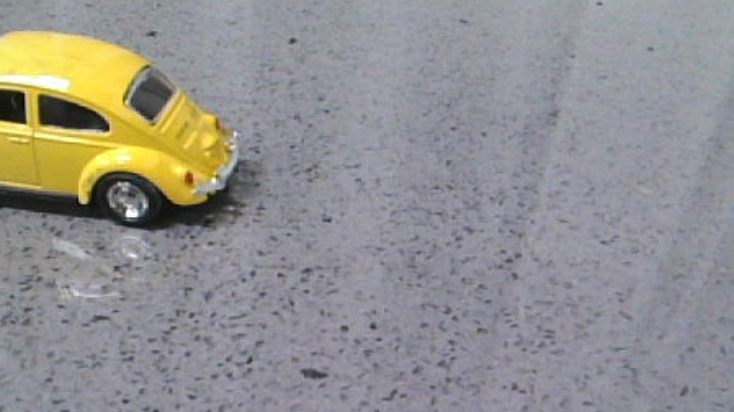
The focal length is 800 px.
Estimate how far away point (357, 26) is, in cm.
38.1
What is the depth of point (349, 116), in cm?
30.4
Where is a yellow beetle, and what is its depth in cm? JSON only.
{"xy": [54, 111], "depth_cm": 21.8}
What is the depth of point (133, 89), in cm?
22.6
